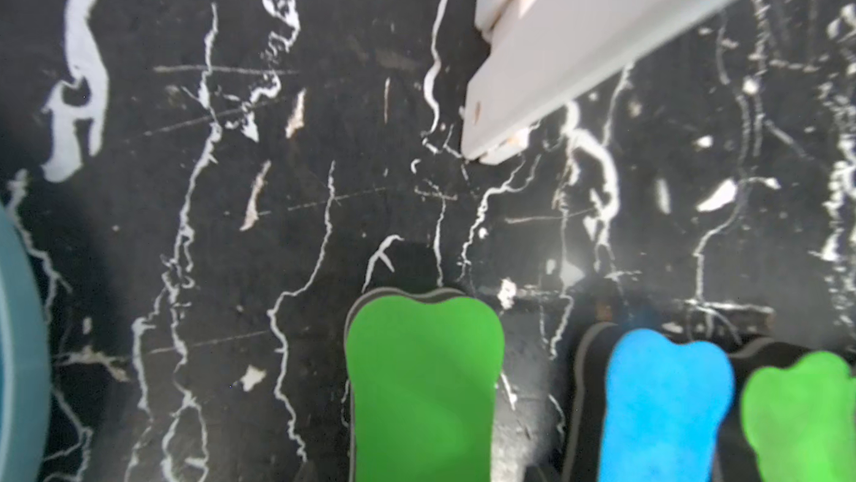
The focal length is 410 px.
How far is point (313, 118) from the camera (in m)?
0.112
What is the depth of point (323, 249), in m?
0.113
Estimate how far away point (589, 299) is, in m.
0.127
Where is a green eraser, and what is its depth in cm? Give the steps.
Location: (425, 351)
Edges: (354, 451), (490, 451)
Span in pixels = 490 - 354 = 136 px
Actual span ≈ 3.3 cm
Distance from the camera = focal length × actual span / span in pixels = 410 × 3.3 / 136 = 9.9 cm
